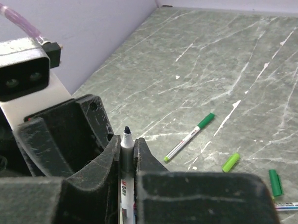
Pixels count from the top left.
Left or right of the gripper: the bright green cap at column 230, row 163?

Right, no doubt.

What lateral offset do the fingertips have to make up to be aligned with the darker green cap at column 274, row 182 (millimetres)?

Around 220mm right.

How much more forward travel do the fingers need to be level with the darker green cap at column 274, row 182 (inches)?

Roughly 2.1in ahead of the tips.

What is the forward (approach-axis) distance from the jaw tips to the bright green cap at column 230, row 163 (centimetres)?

That'd be 9.9cm.

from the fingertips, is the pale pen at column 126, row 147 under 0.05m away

Yes.

